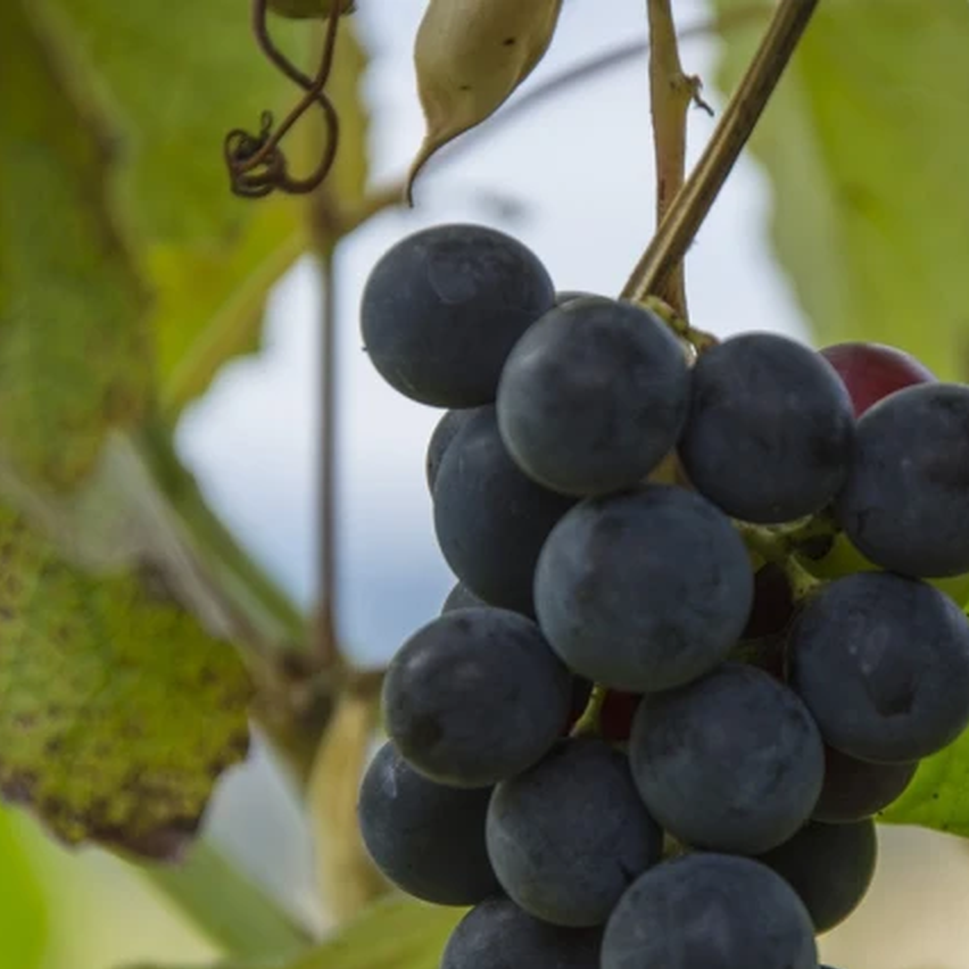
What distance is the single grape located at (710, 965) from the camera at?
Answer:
The single grape located at (710, 965) sits about 21.9 centimetres away.
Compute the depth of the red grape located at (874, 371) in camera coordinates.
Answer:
The depth is 24.8 centimetres.
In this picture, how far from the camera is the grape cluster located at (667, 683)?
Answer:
Somewhere near 22.3 centimetres.
